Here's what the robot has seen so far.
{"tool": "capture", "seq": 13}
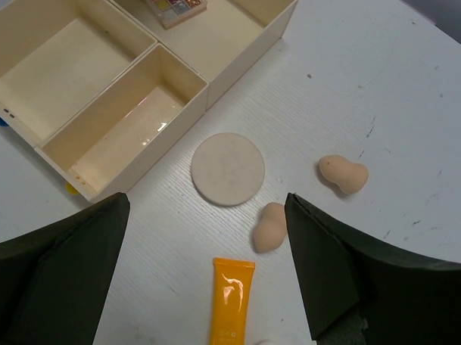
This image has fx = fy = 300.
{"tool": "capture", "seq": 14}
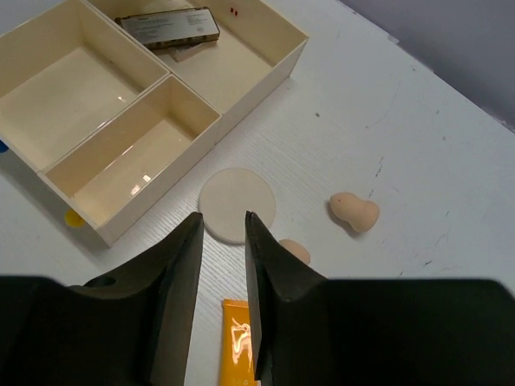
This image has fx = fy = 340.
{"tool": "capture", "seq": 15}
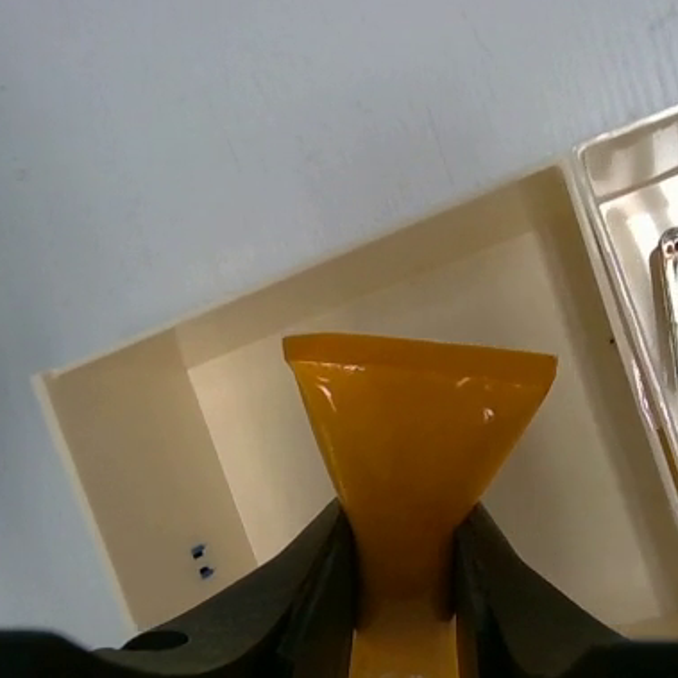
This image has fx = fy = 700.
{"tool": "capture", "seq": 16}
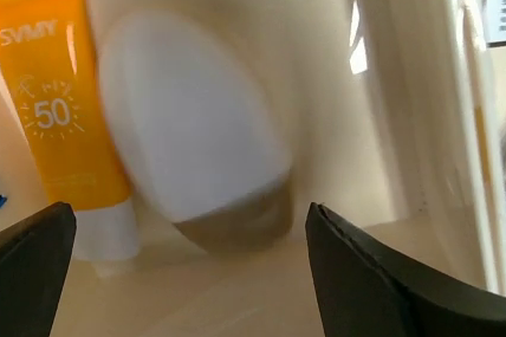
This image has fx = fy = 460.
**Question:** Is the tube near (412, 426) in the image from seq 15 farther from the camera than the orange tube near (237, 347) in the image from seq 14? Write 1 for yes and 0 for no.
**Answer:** 0

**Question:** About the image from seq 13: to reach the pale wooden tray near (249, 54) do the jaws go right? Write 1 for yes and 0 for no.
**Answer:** 1

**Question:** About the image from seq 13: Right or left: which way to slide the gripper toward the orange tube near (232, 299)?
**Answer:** right

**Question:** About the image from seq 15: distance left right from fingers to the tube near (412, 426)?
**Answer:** 0.002 m to the right

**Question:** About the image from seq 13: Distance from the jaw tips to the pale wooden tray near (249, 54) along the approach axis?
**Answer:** about 0.247 m

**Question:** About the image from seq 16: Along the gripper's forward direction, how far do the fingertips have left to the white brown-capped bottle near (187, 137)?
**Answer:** about 0.048 m

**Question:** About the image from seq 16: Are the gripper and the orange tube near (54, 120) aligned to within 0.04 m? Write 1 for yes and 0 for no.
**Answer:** 0

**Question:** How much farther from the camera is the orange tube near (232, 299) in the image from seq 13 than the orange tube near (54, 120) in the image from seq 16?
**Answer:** 0.135 m

